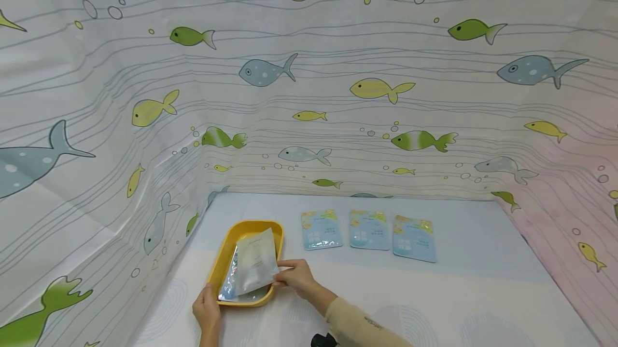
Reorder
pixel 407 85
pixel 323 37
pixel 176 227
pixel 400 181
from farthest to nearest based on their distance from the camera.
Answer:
pixel 400 181
pixel 176 227
pixel 407 85
pixel 323 37

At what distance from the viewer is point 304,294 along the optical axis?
45.3 centimetres

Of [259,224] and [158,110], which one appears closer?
[158,110]

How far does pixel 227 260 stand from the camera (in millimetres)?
609

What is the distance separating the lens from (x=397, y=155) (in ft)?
2.212

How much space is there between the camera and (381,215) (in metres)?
0.739

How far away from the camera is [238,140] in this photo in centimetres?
64.9

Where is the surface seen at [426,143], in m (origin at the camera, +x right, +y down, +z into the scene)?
(0.319, -0.095, 0.641)

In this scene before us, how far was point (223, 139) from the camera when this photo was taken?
2.168ft

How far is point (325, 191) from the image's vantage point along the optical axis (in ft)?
2.700

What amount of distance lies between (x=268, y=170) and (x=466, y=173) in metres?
0.635

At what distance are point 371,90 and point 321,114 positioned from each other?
0.467ft

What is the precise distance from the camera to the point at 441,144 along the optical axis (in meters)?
0.640

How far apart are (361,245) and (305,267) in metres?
0.222

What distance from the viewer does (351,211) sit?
754 mm

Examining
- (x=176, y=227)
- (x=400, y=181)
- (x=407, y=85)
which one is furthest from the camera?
(x=400, y=181)

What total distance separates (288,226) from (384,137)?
42.5 cm

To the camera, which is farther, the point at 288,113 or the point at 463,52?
the point at 288,113

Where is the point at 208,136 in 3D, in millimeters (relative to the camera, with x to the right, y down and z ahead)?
(-307, -120, 662)

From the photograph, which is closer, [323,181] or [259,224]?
[259,224]

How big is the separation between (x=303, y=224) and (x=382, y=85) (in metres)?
0.500

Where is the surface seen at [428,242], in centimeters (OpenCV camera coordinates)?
(33.9, 22.5, 66.6)

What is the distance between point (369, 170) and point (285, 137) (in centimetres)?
29.0
